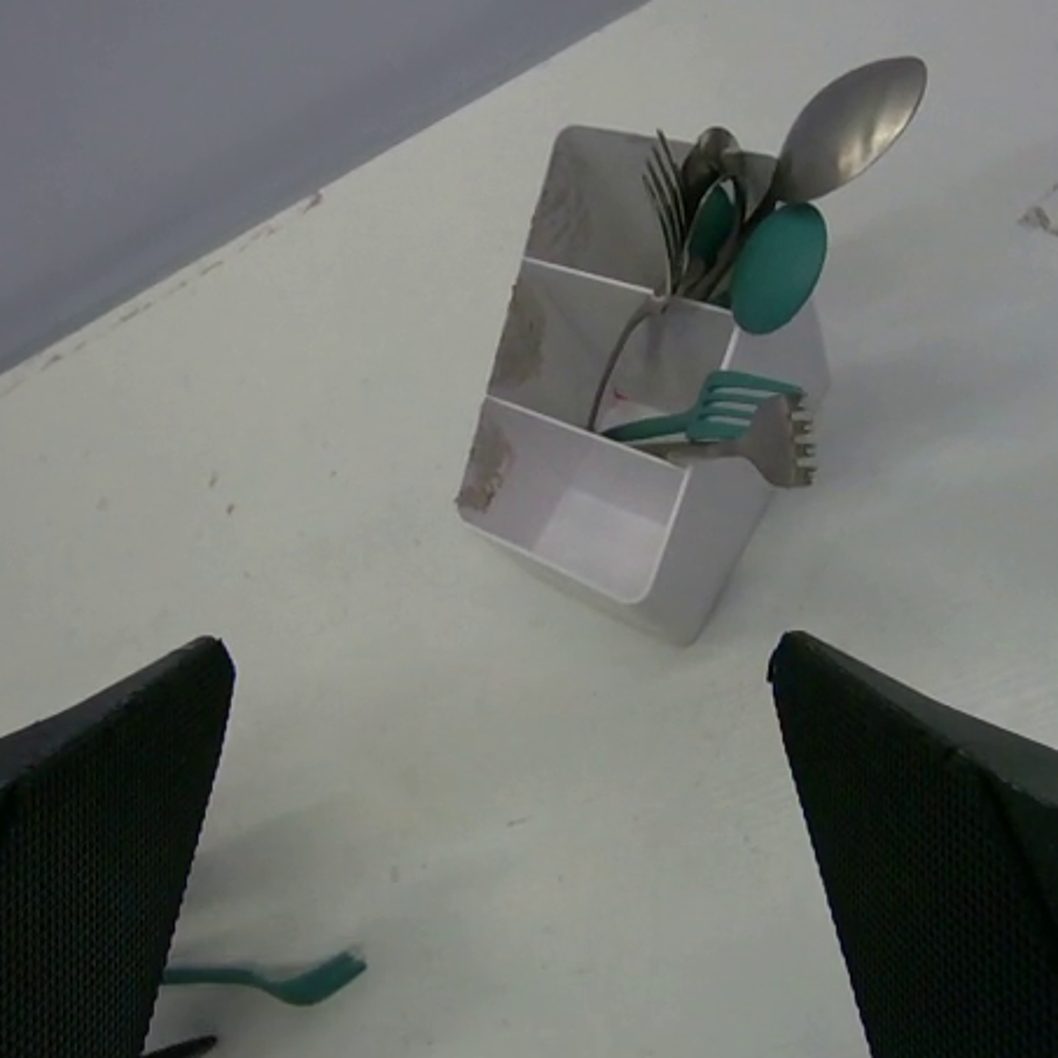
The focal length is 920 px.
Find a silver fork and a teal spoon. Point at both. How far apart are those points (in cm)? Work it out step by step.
Silver fork: pixel (776, 444), depth ≈ 25.9 cm
Teal spoon: pixel (781, 262), depth ≈ 27.5 cm
Offset in the image plane ≈ 5.7 cm
Depth offset = 27.5 − 25.9 = 1.6 cm
Total distance = √(offset in the image plane² + depth offset²) = √(5.7² + 1.6²) = 5.9 cm
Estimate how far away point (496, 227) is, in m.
0.52
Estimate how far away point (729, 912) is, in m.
0.34
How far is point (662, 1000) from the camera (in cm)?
34.3
